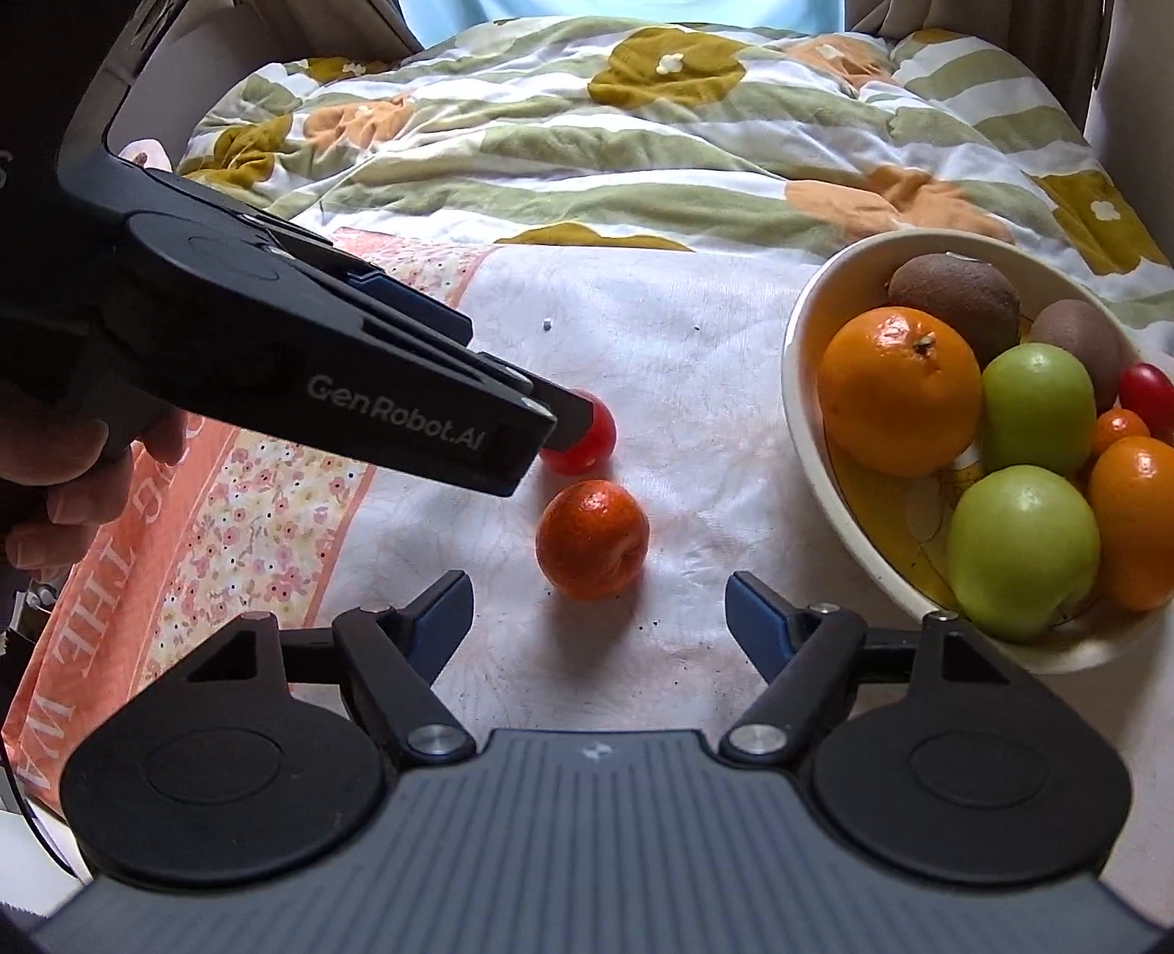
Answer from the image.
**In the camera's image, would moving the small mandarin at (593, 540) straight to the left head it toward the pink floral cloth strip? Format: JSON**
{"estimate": "yes"}

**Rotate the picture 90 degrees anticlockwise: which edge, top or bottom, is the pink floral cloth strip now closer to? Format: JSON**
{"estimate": "bottom"}

